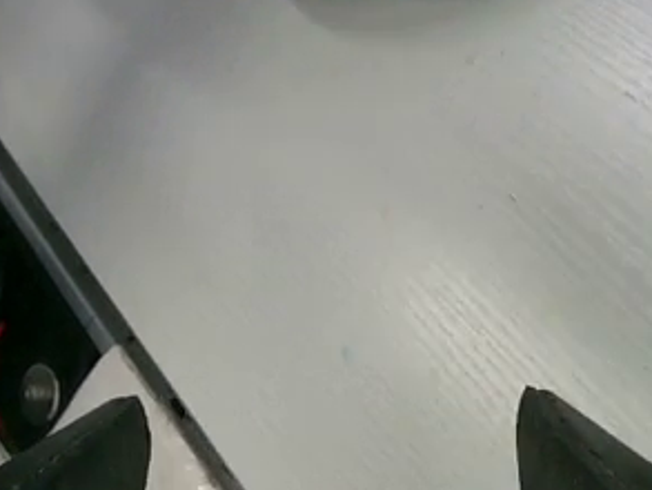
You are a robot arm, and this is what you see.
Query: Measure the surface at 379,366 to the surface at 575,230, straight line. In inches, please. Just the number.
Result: 3.5
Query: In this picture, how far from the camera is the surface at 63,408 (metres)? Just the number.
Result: 0.430
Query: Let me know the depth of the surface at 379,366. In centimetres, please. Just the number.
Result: 32.8
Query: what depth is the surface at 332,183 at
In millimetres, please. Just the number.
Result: 355
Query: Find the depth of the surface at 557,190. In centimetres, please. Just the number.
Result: 29.5
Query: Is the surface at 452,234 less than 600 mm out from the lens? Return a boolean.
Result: True
